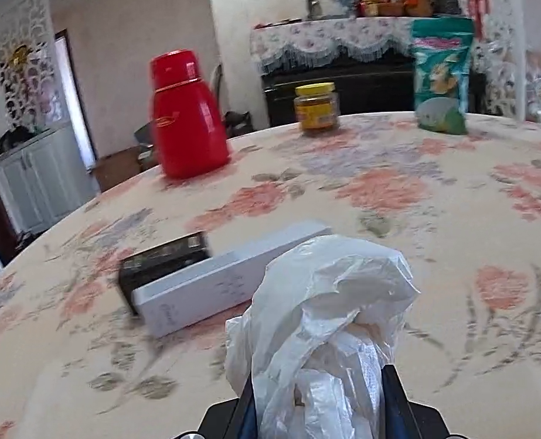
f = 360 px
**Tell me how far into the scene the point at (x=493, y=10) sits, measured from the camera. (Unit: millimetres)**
1778 mm

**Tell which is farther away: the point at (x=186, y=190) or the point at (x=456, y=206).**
The point at (x=186, y=190)

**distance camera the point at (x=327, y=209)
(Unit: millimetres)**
400 mm

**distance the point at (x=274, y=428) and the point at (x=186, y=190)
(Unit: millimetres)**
519 mm

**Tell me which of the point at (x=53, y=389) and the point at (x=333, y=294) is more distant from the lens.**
The point at (x=53, y=389)

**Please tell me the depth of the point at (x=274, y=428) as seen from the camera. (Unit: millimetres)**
87 mm

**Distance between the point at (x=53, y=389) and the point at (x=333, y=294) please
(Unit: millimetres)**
248 mm

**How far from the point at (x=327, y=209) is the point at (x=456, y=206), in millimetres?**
143 mm

